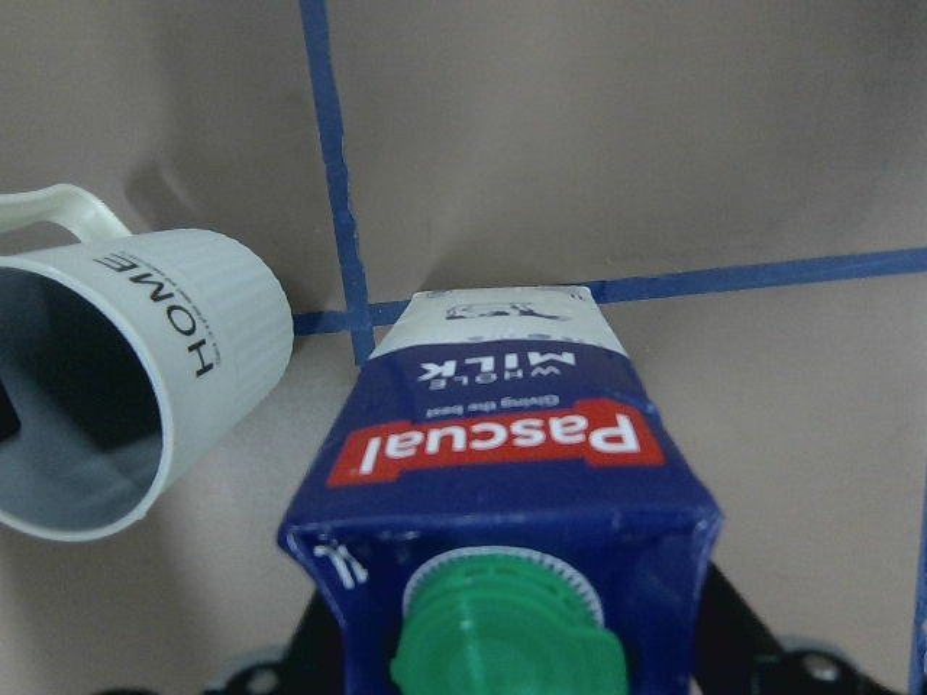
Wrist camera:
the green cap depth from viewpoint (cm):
9.8
